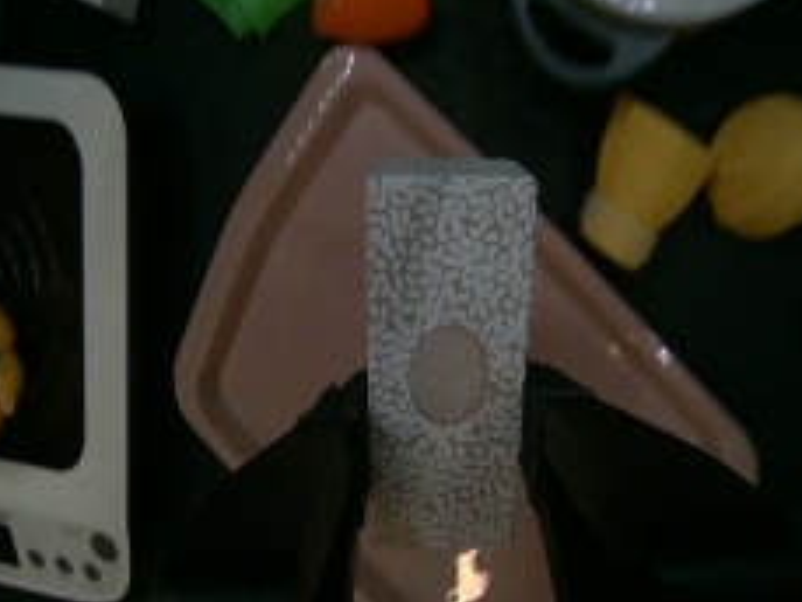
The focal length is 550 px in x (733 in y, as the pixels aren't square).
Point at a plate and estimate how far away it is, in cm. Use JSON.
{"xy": [330, 281], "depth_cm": 24.5}
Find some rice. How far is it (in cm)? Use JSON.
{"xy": [439, 351], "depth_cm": 12.3}
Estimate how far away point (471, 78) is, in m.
0.229
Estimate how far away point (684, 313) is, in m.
0.220
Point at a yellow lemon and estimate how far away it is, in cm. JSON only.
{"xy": [775, 162], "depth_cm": 19.0}
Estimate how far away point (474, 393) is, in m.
0.125
